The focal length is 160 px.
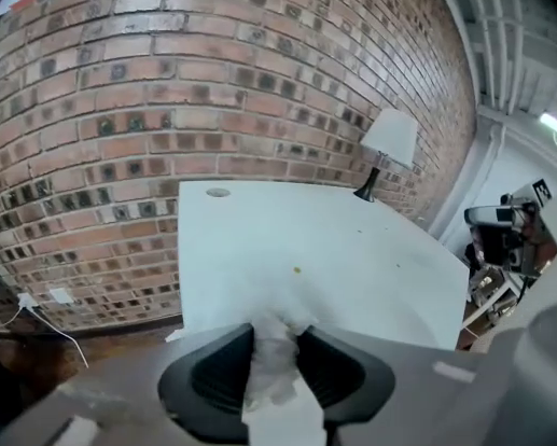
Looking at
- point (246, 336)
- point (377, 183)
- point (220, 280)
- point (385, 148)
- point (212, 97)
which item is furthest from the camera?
point (377, 183)

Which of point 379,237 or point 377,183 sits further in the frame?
point 377,183

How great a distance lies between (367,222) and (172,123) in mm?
572

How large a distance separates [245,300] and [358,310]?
14.3 centimetres

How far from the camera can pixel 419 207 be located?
1478mm

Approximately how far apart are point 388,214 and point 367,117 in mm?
411

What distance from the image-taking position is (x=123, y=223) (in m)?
0.37

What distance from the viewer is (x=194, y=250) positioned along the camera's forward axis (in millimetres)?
207

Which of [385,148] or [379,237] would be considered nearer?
[379,237]

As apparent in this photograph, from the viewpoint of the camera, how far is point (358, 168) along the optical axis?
2.389 feet

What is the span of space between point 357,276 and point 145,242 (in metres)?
0.59

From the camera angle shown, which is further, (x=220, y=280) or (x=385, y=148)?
(x=385, y=148)

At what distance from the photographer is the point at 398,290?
224 mm

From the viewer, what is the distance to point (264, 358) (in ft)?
0.26

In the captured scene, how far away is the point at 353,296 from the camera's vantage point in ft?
0.65

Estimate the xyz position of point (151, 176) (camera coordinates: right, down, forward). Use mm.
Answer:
(-335, -134, 362)

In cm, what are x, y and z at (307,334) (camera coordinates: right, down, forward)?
(1.8, 6.5, 8.2)

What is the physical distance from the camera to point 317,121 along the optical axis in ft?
1.68

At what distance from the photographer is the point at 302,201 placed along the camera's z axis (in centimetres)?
44.4

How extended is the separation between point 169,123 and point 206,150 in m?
0.12

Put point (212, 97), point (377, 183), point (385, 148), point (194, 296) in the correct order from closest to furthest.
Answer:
1. point (194, 296)
2. point (212, 97)
3. point (385, 148)
4. point (377, 183)

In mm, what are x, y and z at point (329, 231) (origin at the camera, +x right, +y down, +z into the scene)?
(107, 16, 338)

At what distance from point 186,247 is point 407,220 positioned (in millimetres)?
772
